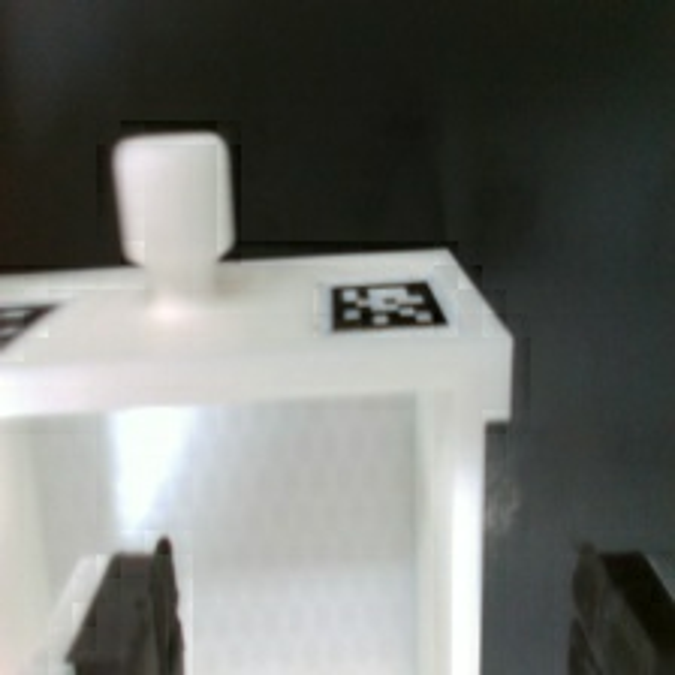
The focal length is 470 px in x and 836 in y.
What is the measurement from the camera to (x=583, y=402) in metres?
0.124

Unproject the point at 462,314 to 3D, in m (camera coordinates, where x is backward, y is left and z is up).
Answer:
(-0.085, -0.021, 0.002)

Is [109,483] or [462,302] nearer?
[462,302]

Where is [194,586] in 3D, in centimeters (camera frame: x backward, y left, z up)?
(-12.8, 4.0, -3.8)

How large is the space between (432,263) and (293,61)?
0.132 ft

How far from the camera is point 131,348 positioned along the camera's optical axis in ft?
0.258

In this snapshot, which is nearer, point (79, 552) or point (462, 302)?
point (462, 302)

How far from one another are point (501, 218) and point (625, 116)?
3.0cm

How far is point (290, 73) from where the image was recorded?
0.107 m

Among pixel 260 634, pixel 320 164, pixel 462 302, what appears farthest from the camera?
pixel 260 634

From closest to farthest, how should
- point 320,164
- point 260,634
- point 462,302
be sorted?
point 462,302
point 320,164
point 260,634

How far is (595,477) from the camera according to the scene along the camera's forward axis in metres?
0.129

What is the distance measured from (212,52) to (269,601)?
3.16 inches

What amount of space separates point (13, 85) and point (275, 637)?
99mm

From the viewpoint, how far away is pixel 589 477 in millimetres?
128

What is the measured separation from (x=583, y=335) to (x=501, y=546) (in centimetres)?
3.9

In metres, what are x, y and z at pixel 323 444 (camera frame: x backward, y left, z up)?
(-0.122, 0.005, -0.016)

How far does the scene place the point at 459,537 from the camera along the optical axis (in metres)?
0.083

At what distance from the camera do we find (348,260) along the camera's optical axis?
4.44 inches

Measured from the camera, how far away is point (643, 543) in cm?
13.3

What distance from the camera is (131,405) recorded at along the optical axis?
0.076 meters
